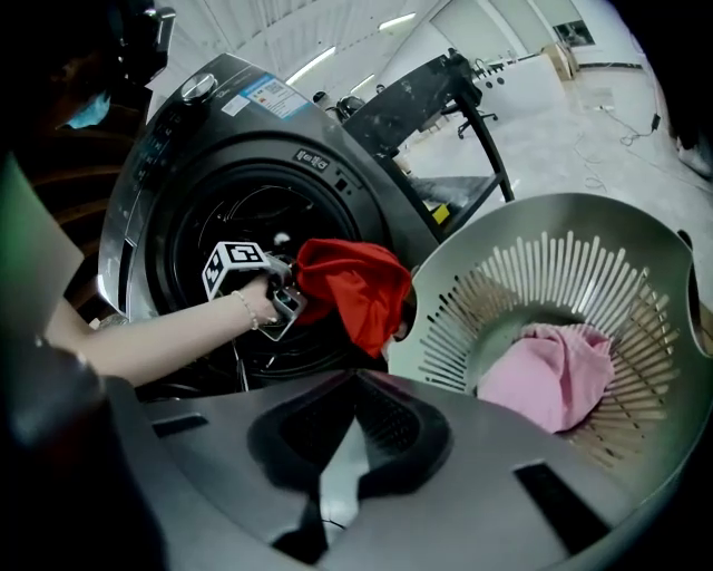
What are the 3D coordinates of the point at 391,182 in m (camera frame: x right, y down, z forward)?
(0.064, -0.207, 0.299)

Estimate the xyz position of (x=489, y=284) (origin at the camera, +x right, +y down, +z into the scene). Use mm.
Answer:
(244, -3, 268)

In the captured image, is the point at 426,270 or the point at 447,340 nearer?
the point at 426,270

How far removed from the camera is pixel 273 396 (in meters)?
0.065

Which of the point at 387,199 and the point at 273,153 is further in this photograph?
the point at 387,199

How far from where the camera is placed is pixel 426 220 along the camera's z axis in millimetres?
541

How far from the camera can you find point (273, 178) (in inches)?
9.14

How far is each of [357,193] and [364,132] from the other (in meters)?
0.245

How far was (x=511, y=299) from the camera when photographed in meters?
0.288

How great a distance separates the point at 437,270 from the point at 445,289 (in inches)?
1.65

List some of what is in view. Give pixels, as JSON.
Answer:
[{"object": "pink garment", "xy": [555, 375]}, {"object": "red garment", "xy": [360, 287]}, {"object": "pale slotted laundry basket", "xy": [524, 241]}, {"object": "dark washing machine", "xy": [212, 134]}]

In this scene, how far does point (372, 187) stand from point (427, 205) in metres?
0.541

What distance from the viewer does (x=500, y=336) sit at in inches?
12.81

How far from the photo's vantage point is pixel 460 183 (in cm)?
67.7

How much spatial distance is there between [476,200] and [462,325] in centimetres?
56.6

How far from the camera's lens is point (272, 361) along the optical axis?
1.165 ft

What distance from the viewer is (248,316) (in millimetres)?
205

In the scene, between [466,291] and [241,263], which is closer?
[241,263]
